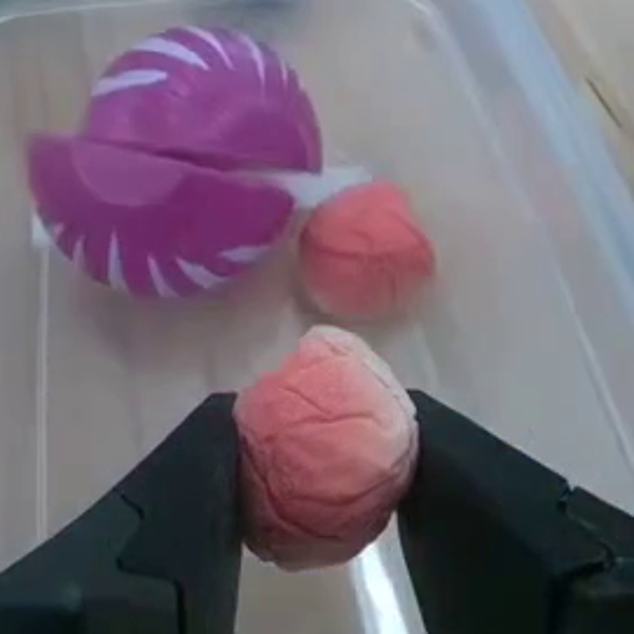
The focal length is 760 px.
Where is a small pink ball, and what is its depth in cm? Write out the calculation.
Location: (366, 249)
Edges: (332, 196), (392, 316)
Apparent size = √((392 − 332)² + (316 − 196)²) = 134 px
Physical size ≈ 2.9 cm
Distance = focal length × physical size / apparent size = 760 × 2.9 / 134 = 16.4 cm
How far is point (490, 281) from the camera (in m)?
0.176
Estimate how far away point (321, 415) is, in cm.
9.1
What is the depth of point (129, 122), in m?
0.145
